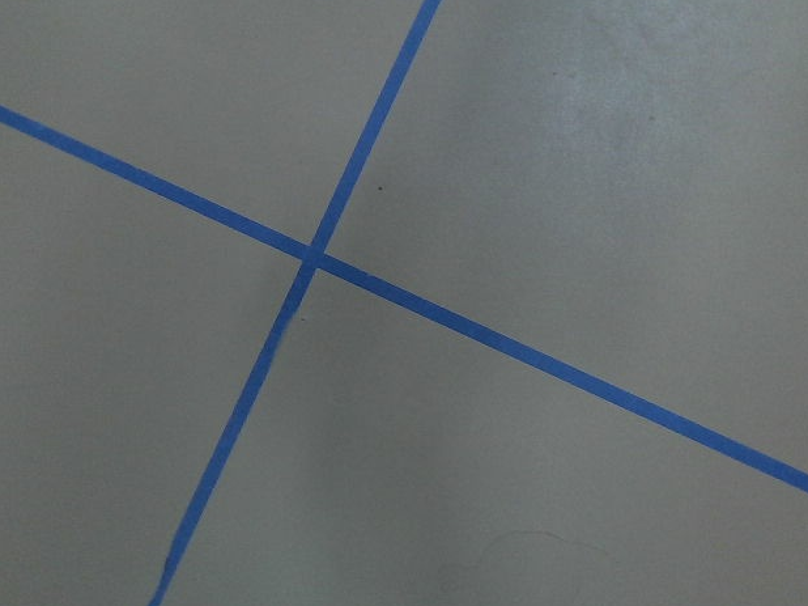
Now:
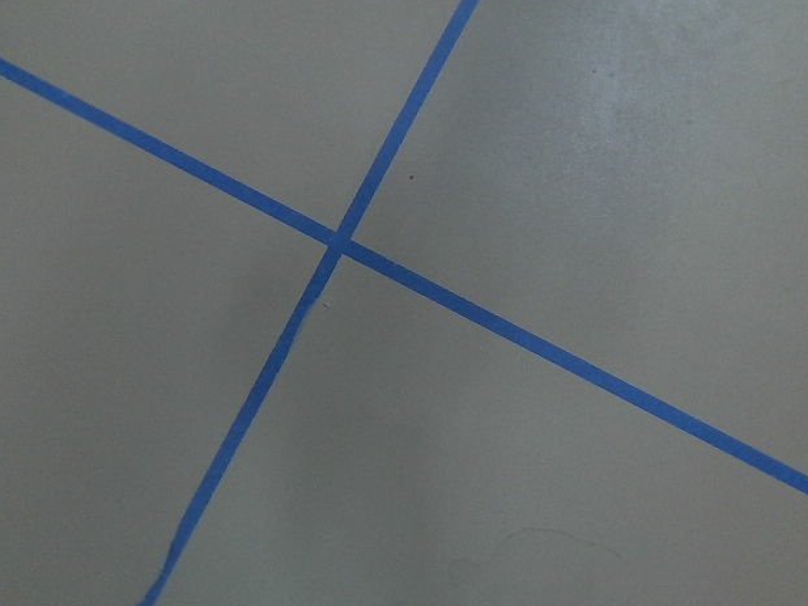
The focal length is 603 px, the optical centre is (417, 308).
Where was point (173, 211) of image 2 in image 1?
[149, 235]
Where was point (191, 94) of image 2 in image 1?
[161, 120]
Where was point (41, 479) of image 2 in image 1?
[36, 503]
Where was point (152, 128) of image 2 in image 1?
[125, 155]
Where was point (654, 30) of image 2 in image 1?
[612, 29]
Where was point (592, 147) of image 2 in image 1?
[557, 148]
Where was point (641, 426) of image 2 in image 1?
[620, 421]
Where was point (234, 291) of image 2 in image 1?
[213, 310]
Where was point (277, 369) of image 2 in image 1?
[259, 384]
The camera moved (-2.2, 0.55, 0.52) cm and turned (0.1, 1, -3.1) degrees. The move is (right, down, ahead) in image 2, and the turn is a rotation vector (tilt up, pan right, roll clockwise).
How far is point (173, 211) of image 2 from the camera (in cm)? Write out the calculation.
In image 1: (149, 235)
Lens distortion: small
With the camera's turn undone = (149, 235) rotated by (-0.1, -1, 3.1) degrees = (141, 221)
Shift in x = 141 - 173 = -32 px
Pixels from centre = 141 - 417 = -276 px
Depth = (focal length × move right - pixels from centre × move ahead) / shift = (603 × (-2.2) - (-276) × 0.52) / (-32) = (-1326.6 - (-143.52)) / (-32) = -1183.08 / (-32) = 37.0 cm
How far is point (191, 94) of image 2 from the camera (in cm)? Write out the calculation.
In image 1: (161, 120)
Lens distortion: small
With the camera's turn undone = (161, 120) rotated by (-0.1, -1, 3.1) degrees = (159, 106)
Shift in x = 159 - 191 = -32 px
Pixels from centre = 159 - 417 = -258 px
Depth = (focal length × move right - pixels from centre × move ahead) / shift = (603 × (-2.2) - (-258) × 0.52) / (-32) = (-1326.6 - (-134.16)) / (-32) = -1192.44 / (-32) = 37.3 cm
